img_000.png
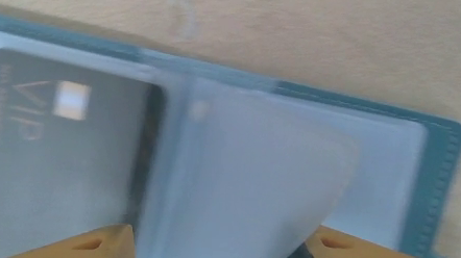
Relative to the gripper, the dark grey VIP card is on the left.
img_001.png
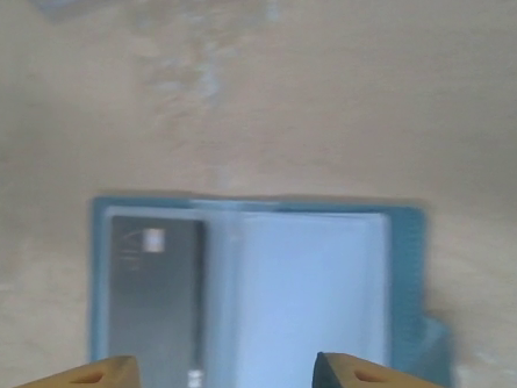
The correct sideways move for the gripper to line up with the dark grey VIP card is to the left.
